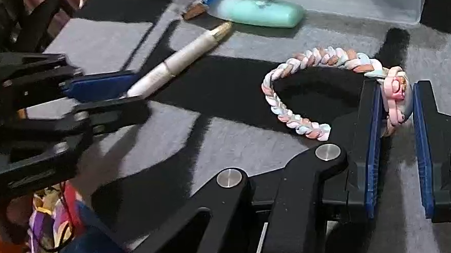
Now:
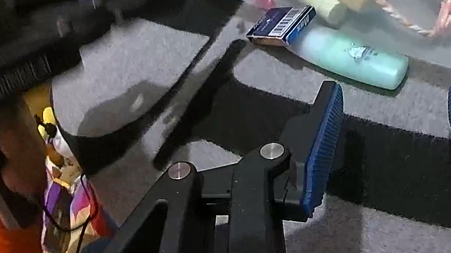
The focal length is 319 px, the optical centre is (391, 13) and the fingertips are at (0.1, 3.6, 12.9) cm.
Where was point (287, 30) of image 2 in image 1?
out of view
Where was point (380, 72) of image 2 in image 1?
[276, 17]
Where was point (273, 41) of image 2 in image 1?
[196, 9]
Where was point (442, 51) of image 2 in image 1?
[332, 2]
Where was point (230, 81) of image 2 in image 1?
[166, 51]
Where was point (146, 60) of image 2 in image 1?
[102, 51]
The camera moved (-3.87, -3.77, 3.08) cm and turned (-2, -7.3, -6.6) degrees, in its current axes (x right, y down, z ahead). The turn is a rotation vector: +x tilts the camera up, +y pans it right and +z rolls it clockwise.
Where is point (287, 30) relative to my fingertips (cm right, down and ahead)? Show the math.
Same point in image 1: out of view, so can't triangulate
Depth ≈ 16.2 cm
Right of the camera ≈ -5.5 cm
Down from the camera ≈ 0.9 cm
Offset = (right, down, depth) - fingertips = (-5.5, 0.9, 16.2) - (0.1, 3.6, 12.9) = (-5.6, -2.7, 3.3) cm
Between the fingers? no
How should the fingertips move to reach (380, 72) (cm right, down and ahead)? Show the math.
Same point in image 1: (276, 17)
Lens distortion: small
With the camera's turn undone = (276, 17) rotated by (2, 7.3, 6.6) degrees = (321, -5)
Parallax in y = -5 - 72 = -77 px
Pixels from centre = -5 - 13 = -18 px
Depth = (focal length × move down - pixels from centre × move ahead) / parallax = (319 × (-3.77) - (-18) × 3.08) / (-77) = (-1202.63 - (-55.44)) / (-77) = -1147.19 / (-77) = 14.9 cm
Right of the camera = (x - centre x) × depth / focal length = (380 - 391) × 14.9 / 319 = -0.5 cm
Down from the camera = (y - centre y) × depth / focal length = (72 - 13) × 14.9 / 319 = 2.8 cm
Offset = (right, down, depth) - fingertips = (-0.5, 2.8, 14.9) - (0.1, 3.6, 12.9) = (-0.6, -0.8, 2.0) cm
Between the fingers? no
